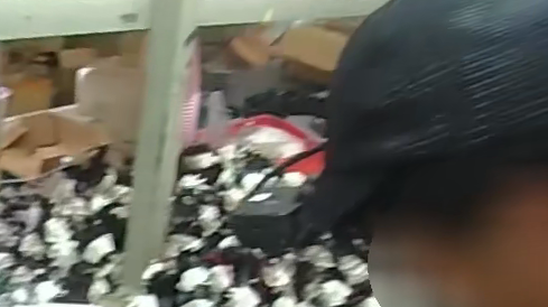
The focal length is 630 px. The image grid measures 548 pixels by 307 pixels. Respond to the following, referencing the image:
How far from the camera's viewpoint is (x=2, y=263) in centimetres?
78.5

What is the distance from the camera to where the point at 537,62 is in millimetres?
370

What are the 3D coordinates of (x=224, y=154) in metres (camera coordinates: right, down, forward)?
(-0.081, 0.001, 0.996)

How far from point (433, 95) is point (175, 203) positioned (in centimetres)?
50.1

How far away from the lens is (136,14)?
0.671 metres

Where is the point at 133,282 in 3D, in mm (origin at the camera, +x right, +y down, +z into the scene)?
(-186, 171, 808)

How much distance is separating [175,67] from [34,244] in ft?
0.998

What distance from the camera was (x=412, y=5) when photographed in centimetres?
41.6

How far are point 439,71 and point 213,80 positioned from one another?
1.719 meters

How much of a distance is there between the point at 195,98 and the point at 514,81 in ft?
2.109

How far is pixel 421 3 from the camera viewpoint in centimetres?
40.9

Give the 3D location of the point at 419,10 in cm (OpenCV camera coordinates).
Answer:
(8.6, -8.7, 40.5)

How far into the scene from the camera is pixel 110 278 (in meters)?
0.806

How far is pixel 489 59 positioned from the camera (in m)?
0.379

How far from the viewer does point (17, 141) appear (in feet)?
3.965

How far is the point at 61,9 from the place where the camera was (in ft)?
1.851

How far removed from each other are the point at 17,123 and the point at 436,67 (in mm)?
1012

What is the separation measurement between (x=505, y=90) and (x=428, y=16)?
0.062 meters
